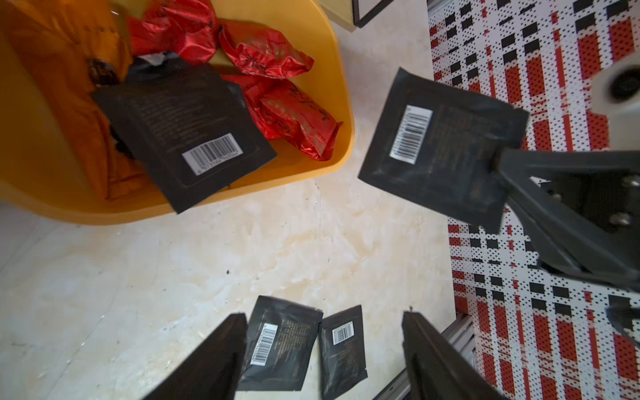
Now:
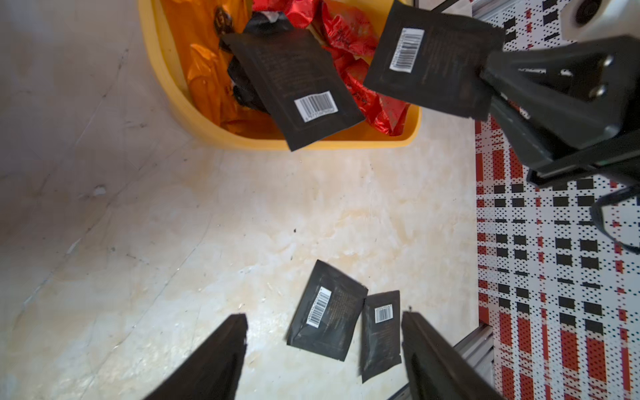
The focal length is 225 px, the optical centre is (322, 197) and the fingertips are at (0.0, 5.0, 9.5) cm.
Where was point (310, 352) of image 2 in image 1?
[258, 391]
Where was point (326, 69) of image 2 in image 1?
[227, 108]
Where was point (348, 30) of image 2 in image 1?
[260, 55]
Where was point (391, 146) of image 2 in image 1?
[322, 172]
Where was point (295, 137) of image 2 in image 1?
[183, 197]
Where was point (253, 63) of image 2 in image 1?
[128, 119]
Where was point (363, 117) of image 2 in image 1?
[276, 152]
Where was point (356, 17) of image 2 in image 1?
[269, 39]
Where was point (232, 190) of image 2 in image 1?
[143, 246]
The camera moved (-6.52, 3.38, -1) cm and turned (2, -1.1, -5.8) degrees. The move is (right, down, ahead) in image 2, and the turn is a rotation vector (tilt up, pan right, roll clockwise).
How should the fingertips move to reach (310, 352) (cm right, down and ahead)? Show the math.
Same point in image 1: (258, 391)
Lens distortion: small
Without the rotation = (258, 391) rotated by (-2, 1.1, 5.8) degrees = (241, 396)
Disparity in x = 241 - 310 = -69 px
Pixels from centre = 241 - 322 = -81 px
Depth = (focal length × move right - pixels from centre × move ahead) / disparity = (225 × (-6.52) - (-81) × (-1)) / (-69) = (-1467 - 81) / (-69) = -1548 / (-69) = 22.4 cm
Right of the camera ≈ -1.3 cm
Down from the camera ≈ 14.4 cm
From the fingertips = (right, down, depth) - fingertips = (-1.3, 14.4, 22.4) - (0.0, 5.0, 9.5) = (-1.3, 9.4, 12.9) cm
Between the fingers? no
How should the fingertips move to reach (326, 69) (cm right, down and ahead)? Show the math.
Same point in image 1: (227, 108)
Lens distortion: small
Without the rotation = (227, 108) rotated by (-2, 1.1, 5.8) degrees = (242, 109)
Disparity in x = 242 - 326 = -84 px
Pixels from centre = 242 - 322 = -80 px
Depth = (focal length × move right - pixels from centre × move ahead) / disparity = (225 × (-6.52) - (-80) × (-1)) / (-84) = (-1467 - 80) / (-84) = -1547 / (-84) = 18.4 cm
Right of the camera ≈ 0.3 cm
Down from the camera ≈ -9.8 cm
From the fingertips = (right, down, depth) - fingertips = (0.3, -9.8, 18.4) - (0.0, 5.0, 9.5) = (0.3, -14.8, 8.9) cm
Between the fingers? no
